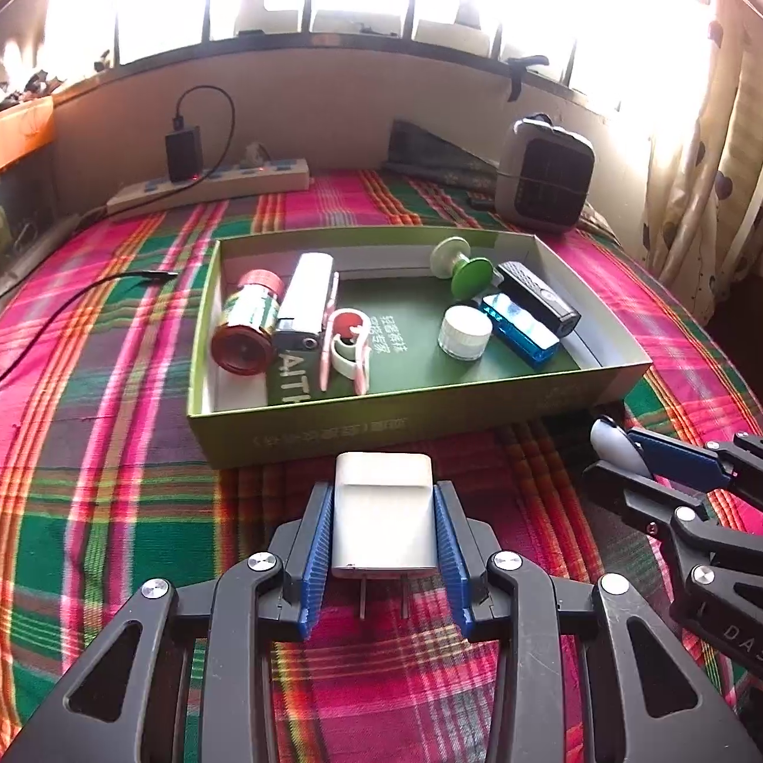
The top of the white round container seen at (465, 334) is 2 cm above the tabletop.
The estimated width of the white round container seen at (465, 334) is 3 cm.
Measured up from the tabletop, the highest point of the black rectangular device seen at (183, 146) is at 9 cm.
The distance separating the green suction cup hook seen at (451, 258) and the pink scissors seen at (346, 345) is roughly 11 cm.
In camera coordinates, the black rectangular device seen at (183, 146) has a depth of 30 cm.
